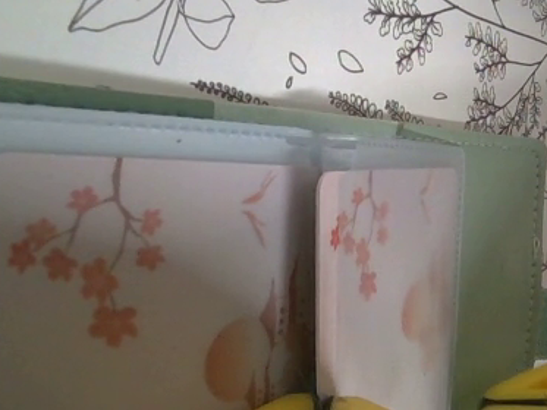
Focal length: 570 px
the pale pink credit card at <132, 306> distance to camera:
8 centimetres
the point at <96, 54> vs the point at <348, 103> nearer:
the point at <96, 54>
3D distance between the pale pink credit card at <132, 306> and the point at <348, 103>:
6 centimetres
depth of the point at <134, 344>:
8 centimetres
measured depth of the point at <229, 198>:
9 centimetres
